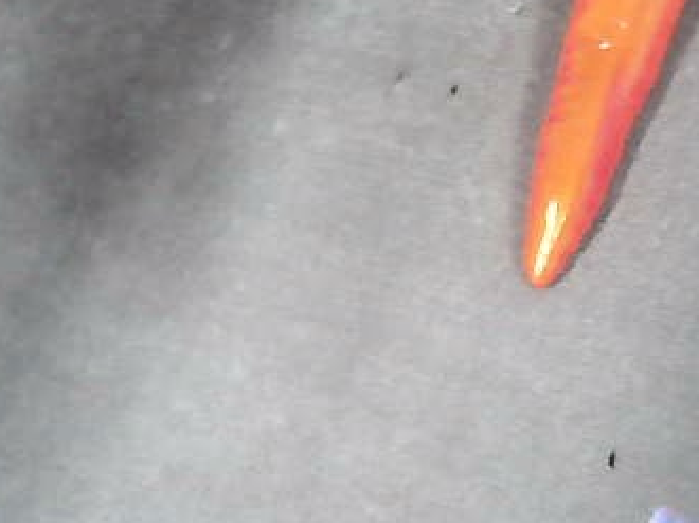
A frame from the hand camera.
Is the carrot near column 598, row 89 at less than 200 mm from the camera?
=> no
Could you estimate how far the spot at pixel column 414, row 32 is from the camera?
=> 417 mm
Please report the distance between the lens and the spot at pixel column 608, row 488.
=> 327 mm
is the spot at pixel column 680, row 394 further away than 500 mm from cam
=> no
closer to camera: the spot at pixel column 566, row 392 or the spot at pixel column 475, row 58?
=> the spot at pixel column 566, row 392
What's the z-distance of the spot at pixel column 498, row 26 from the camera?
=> 409 mm
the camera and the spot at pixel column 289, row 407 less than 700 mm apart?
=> yes
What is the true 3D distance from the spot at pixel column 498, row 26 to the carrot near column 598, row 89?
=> 71 mm
